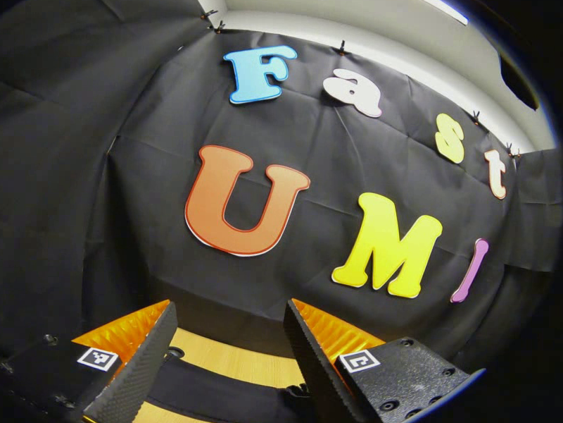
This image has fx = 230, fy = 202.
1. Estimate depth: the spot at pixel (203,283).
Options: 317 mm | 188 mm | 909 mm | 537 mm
537 mm
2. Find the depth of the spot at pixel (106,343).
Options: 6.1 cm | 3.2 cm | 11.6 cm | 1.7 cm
6.1 cm
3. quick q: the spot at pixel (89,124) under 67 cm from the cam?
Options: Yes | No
Yes
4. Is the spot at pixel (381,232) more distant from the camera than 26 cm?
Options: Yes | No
Yes
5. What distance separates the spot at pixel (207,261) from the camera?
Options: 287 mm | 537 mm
537 mm
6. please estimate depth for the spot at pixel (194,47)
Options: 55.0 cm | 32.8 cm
55.0 cm
